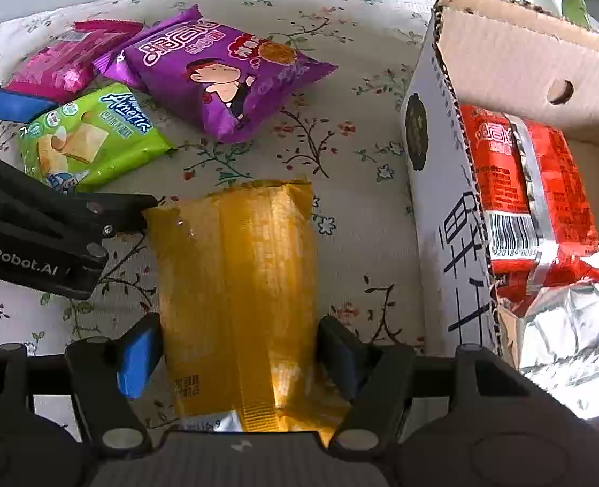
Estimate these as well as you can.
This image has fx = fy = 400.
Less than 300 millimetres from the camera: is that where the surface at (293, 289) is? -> yes
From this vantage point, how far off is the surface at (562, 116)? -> approximately 198 millimetres
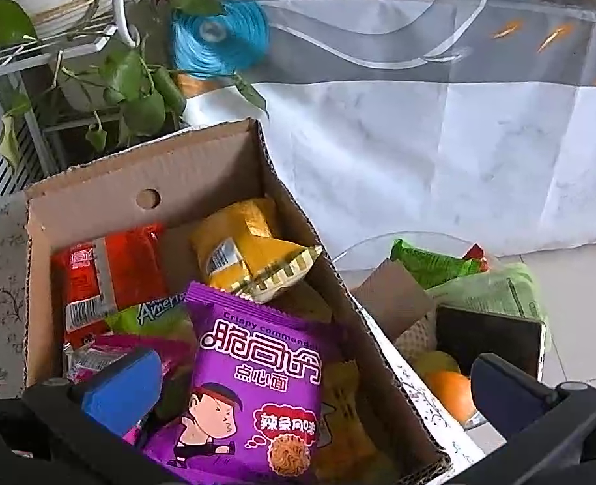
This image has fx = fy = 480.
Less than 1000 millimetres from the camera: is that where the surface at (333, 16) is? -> yes
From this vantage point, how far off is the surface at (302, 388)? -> approximately 243 millimetres
